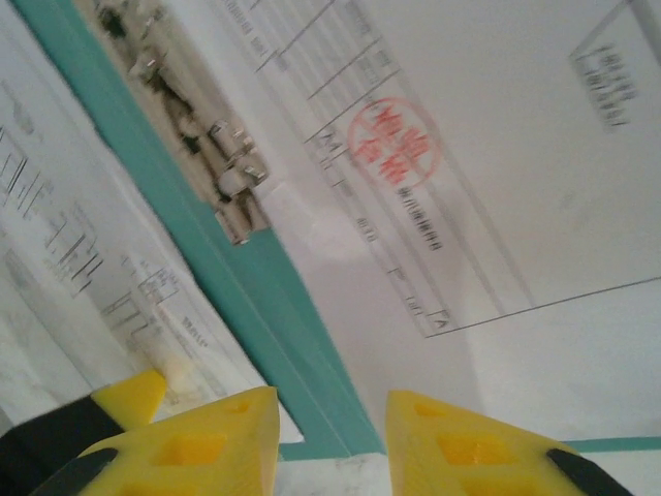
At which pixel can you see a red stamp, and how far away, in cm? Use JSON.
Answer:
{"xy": [395, 140], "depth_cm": 10.9}

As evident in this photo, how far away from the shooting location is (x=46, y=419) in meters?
0.190

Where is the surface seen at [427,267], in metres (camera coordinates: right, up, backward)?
(0.029, -0.005, -0.122)

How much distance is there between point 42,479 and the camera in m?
0.184

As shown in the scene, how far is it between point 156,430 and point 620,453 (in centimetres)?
12.6

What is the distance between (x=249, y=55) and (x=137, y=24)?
1.88 inches

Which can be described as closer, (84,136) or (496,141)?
(496,141)

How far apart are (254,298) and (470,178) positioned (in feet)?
0.328

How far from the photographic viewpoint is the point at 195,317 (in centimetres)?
19.7

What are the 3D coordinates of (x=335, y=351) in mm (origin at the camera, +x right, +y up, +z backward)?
(2, -39, -157)

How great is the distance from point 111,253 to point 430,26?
0.189 metres

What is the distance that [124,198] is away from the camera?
0.184 metres

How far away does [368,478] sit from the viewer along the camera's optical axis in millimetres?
184

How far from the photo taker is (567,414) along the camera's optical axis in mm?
119

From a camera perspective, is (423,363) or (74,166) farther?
(74,166)

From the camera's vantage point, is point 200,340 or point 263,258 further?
point 200,340

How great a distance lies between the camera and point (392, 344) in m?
0.142

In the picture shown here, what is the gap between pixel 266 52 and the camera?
117 mm
